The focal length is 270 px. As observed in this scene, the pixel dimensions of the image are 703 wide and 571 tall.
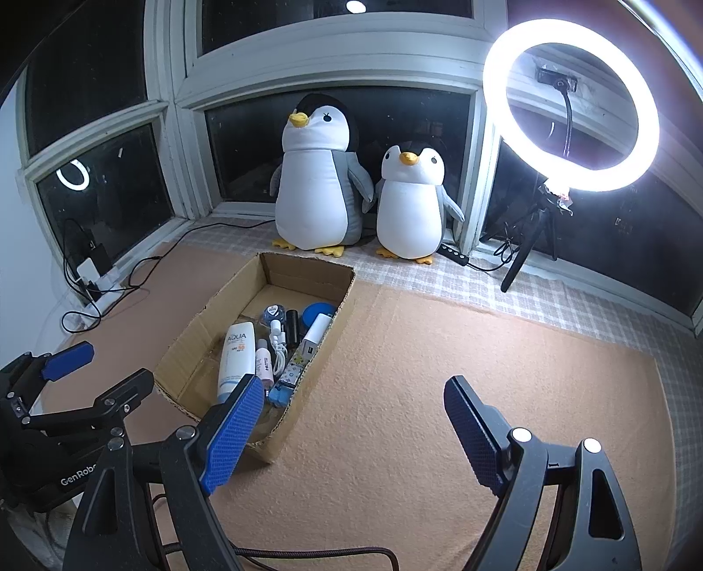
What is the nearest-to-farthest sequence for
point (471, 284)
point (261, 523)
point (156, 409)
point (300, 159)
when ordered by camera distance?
point (261, 523), point (156, 409), point (300, 159), point (471, 284)

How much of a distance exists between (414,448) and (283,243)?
0.451m

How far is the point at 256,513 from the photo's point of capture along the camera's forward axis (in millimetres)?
202

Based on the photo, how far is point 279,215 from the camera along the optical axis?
19.65 inches

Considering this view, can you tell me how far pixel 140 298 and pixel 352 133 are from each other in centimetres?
53.0

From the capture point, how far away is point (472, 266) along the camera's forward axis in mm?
488

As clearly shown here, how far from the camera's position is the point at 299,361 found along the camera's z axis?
31.5 cm

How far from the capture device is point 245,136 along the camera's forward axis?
1.797 ft

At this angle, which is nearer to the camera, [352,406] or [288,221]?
[352,406]

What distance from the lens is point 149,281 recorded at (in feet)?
1.566

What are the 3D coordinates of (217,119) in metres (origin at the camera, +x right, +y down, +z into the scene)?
(-0.359, -0.493, 0.526)

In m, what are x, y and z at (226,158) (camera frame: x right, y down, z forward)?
(-0.349, -0.405, 0.611)

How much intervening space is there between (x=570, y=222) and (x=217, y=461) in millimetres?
656

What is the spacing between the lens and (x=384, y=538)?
0.187 metres

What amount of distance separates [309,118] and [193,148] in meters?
0.418

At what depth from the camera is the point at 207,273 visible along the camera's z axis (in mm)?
486

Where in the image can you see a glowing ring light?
(571, 105)

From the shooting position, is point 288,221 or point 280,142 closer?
point 288,221
